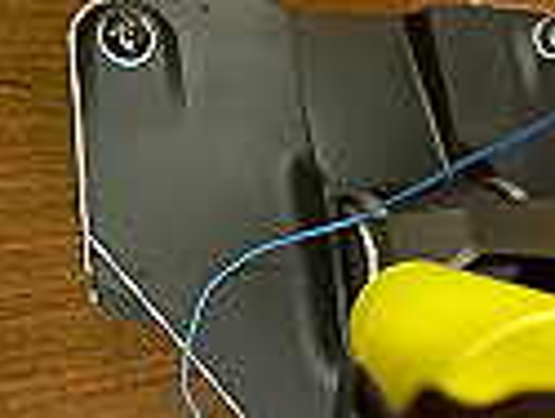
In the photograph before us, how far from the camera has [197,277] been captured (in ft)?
1.248

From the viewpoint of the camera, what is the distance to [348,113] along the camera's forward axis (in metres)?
0.490

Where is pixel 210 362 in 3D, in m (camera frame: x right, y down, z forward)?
(-0.060, 0.139, 0.367)

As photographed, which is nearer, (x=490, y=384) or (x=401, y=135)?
(x=490, y=384)

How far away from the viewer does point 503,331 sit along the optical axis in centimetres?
11.2

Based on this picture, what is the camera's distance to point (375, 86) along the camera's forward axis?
1.669 ft

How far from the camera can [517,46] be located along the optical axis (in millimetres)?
527

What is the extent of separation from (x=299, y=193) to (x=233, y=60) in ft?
0.531

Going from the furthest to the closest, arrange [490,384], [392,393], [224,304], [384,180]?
[384,180]
[224,304]
[490,384]
[392,393]

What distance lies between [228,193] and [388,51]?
30.1cm

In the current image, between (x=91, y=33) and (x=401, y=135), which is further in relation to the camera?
(x=401, y=135)

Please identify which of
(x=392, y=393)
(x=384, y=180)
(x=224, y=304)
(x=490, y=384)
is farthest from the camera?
(x=384, y=180)

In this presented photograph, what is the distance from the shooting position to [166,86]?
413mm

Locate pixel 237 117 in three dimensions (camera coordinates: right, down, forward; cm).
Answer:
(-4.1, -9.5, 42.3)

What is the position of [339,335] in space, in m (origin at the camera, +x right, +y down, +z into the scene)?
(0.058, 0.118, 0.373)

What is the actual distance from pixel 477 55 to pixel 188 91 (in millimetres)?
371

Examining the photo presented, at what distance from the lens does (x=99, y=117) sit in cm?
39.4

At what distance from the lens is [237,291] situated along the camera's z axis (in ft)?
1.255

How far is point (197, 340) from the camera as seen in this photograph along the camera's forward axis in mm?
369

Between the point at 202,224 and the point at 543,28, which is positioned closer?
the point at 202,224

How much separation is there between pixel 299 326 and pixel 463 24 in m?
0.438

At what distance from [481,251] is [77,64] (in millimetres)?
388

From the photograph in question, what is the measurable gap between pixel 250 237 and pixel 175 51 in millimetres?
209
